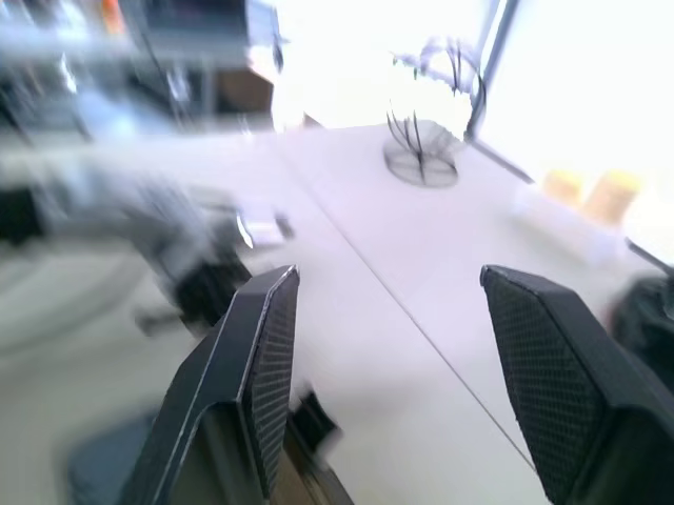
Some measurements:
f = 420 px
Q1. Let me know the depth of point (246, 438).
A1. 6cm

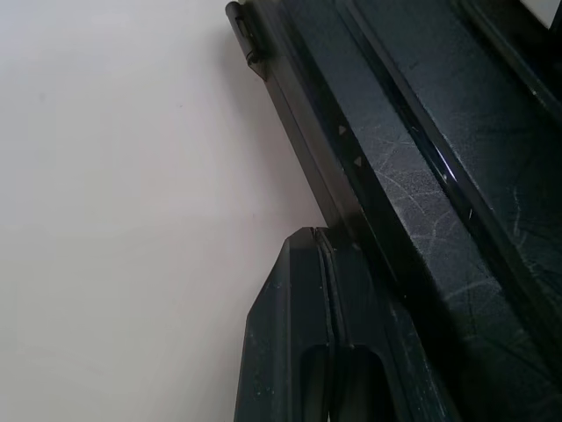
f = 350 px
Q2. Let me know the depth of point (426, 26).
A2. 9cm

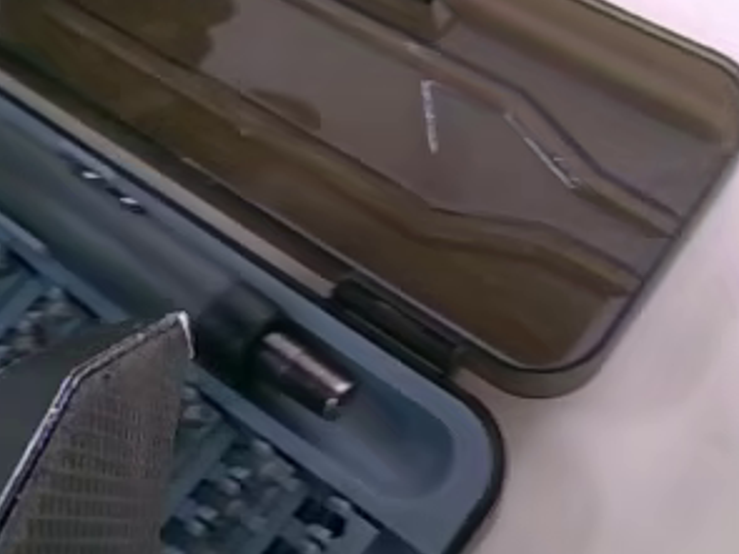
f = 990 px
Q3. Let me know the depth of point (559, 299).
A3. 18cm

